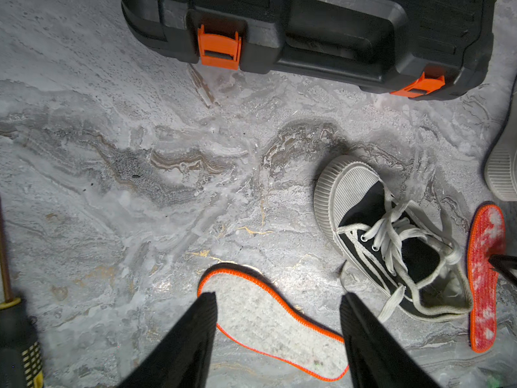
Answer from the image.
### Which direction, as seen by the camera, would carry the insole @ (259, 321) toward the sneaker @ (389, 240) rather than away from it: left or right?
Right.

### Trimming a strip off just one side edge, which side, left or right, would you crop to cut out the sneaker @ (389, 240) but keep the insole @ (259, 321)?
Right.

